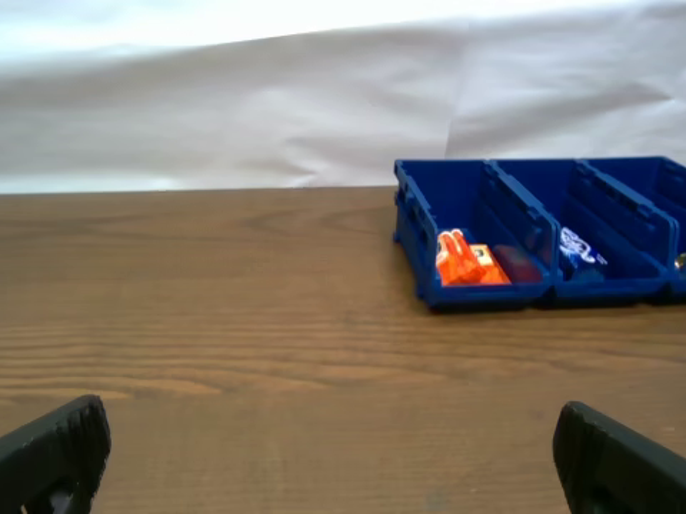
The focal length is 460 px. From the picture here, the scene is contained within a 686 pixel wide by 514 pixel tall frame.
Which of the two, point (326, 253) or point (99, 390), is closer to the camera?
point (99, 390)

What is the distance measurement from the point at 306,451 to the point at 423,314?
162 mm

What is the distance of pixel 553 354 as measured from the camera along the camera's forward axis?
35.9cm

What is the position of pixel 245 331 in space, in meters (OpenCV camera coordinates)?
(-0.079, 0.060, 0.368)

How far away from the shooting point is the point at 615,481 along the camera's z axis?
0.241 feet

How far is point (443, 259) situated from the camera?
0.40 m

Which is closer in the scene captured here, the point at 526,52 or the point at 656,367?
the point at 656,367

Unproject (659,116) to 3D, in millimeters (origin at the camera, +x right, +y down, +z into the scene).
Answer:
(403, -180, 605)

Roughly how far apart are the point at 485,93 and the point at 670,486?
1.827ft

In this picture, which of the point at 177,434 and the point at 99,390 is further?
the point at 99,390

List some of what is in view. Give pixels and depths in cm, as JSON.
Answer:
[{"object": "tray", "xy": [653, 214], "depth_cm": 38.9}, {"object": "orange candies", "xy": [468, 263], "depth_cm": 39.5}]

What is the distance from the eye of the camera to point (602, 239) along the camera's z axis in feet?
1.45

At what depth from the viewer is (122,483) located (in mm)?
256

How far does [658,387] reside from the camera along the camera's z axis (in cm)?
33.5

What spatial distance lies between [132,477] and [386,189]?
451mm

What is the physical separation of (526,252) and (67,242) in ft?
1.48

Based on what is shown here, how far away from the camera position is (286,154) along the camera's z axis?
0.57 metres

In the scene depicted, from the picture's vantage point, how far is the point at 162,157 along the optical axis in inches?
22.03
